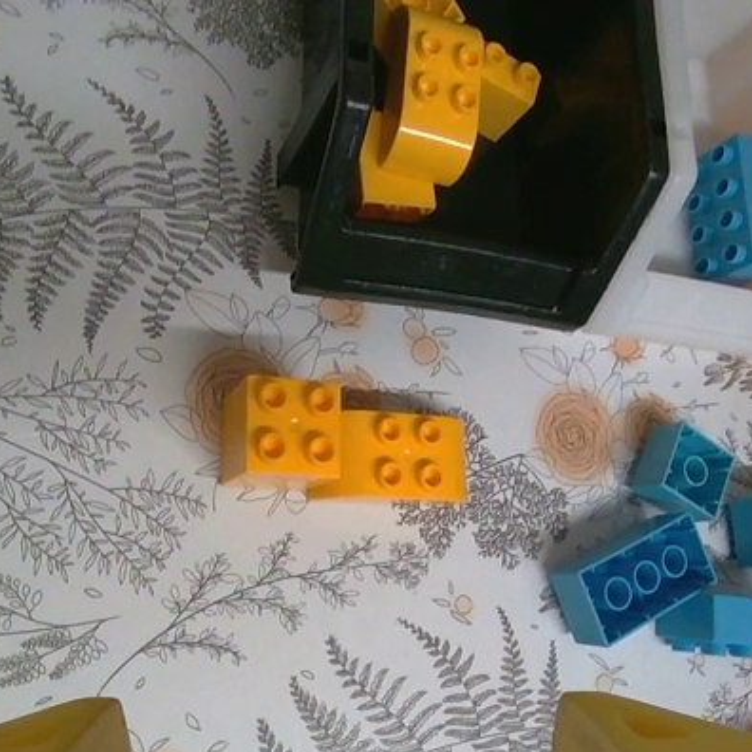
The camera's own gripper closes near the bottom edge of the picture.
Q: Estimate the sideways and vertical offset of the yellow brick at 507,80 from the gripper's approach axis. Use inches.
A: It's 2.8in right and 3.1in up in the gripper's frame.
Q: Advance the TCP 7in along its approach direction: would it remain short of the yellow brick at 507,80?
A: yes
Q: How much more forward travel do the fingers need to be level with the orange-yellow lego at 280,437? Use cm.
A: About 14.0cm, forward only.
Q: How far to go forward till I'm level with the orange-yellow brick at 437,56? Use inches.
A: 9.4in from the fingertips.
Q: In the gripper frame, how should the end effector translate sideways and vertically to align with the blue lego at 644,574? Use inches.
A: The sideways and vertical offset from the gripper's axis to the blue lego at 644,574 is 5.0in right and 4.1in down.
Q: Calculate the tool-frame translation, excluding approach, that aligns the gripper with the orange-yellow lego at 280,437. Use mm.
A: Move 17mm left and 23mm down.
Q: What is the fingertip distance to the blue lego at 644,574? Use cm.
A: Close to 24.4cm.
